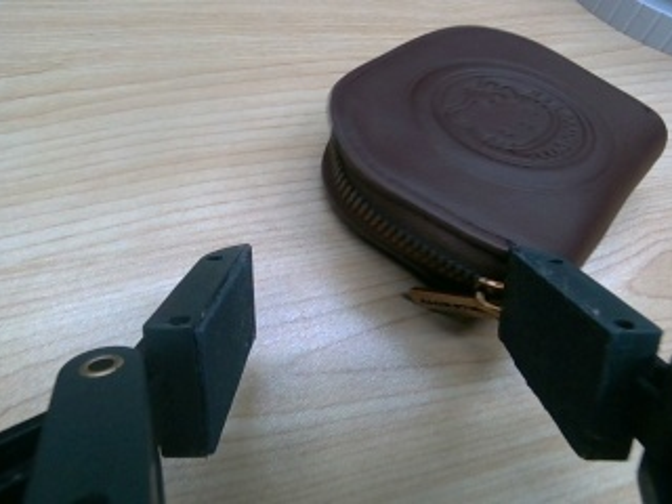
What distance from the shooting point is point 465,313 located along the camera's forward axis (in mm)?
129

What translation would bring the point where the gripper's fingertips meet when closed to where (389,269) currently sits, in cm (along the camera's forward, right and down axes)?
(2.4, 0.6, -0.2)

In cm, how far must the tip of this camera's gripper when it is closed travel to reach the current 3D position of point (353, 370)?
2.5

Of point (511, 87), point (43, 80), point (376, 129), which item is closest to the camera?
point (376, 129)

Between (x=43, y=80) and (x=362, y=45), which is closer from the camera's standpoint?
(x=43, y=80)

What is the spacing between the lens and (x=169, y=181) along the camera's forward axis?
5.77 inches

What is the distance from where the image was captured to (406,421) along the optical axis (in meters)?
0.113

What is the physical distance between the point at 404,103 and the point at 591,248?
6.4 centimetres

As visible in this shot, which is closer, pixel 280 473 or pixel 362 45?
pixel 280 473

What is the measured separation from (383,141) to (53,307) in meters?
0.097

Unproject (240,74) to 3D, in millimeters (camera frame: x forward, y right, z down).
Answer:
(181, -38, -71)

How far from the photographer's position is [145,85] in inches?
6.73

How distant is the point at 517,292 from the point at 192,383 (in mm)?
62

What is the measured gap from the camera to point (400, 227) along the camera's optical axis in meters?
0.118

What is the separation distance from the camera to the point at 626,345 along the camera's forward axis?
0.066 m

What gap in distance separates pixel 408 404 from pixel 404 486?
0.019 metres

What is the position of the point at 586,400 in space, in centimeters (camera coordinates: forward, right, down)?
(7.2, 4.0, 2.3)

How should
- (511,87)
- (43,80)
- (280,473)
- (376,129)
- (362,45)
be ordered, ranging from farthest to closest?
1. (362,45)
2. (43,80)
3. (511,87)
4. (376,129)
5. (280,473)

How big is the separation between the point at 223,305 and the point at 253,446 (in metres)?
0.046

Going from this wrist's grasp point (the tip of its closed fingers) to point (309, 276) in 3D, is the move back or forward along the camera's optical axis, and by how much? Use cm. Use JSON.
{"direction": "forward", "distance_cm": 2.0}

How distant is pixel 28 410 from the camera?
0.104 metres

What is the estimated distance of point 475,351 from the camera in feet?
0.413

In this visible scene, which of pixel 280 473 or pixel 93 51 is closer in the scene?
pixel 280 473

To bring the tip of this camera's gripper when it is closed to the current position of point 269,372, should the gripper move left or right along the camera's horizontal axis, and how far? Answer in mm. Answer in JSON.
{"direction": "left", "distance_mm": 26}

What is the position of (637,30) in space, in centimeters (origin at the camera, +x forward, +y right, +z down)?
(23.3, 15.5, -11.4)

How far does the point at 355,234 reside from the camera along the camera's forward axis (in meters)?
0.143

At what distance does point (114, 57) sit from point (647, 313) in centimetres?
21.0
